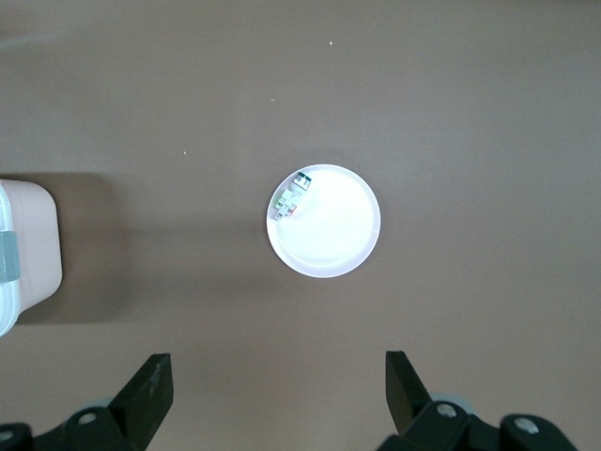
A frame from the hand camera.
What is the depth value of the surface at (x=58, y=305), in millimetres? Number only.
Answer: 623
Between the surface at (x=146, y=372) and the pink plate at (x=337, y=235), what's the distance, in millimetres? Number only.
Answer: 490
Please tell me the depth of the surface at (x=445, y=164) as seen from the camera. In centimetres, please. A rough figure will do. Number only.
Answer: 59
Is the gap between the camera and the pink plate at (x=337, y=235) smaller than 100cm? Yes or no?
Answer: Yes
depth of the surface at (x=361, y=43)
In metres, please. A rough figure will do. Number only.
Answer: 0.58
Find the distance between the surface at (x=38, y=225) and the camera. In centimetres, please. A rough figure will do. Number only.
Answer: 53
